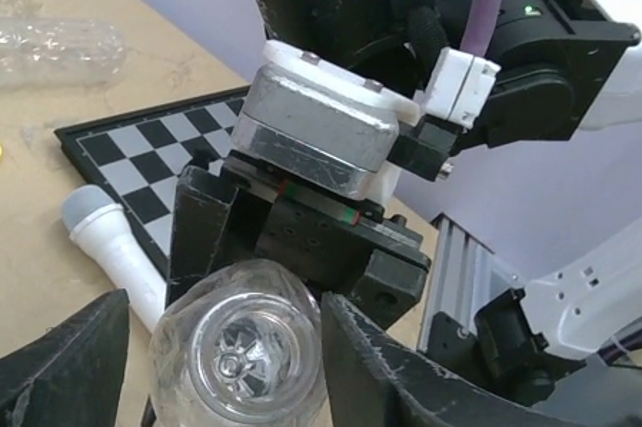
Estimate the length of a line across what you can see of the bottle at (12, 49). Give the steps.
True size ≈ 6.6 cm
Edges: (12, 17), (12, 87)
Size in pixels = 87 - 17 = 70 px
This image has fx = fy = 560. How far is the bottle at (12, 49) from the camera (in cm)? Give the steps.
Depth = focal length * true size / size in pixels = 560 * 6.6 / 70 = 52.8 cm
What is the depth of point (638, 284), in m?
0.42
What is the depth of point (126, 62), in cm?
66.5
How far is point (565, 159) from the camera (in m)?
0.71
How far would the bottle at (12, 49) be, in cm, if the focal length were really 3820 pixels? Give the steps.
Depth = focal length * true size / size in pixels = 3820 * 6.6 / 70 = 360.2 cm
